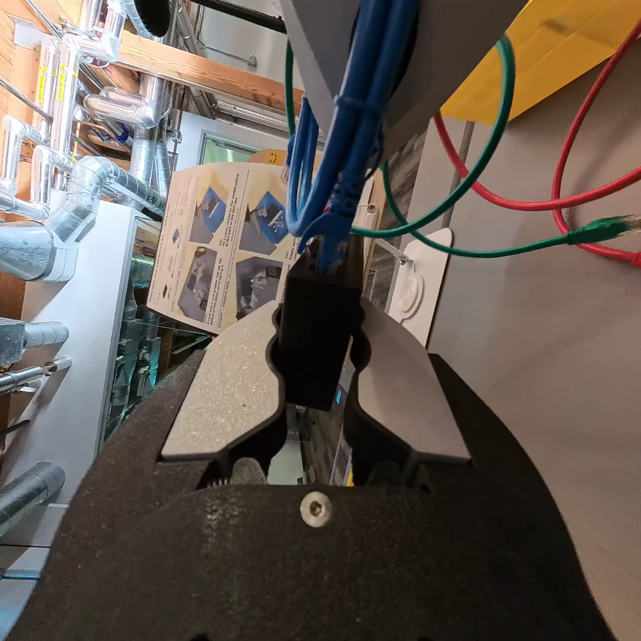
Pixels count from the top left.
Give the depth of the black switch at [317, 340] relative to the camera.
9.1 centimetres

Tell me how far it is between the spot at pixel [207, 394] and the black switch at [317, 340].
3.7 centimetres

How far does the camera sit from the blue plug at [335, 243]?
8.0 centimetres

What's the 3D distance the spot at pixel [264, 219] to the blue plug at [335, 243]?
38.4 centimetres

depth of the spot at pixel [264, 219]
42.7 centimetres

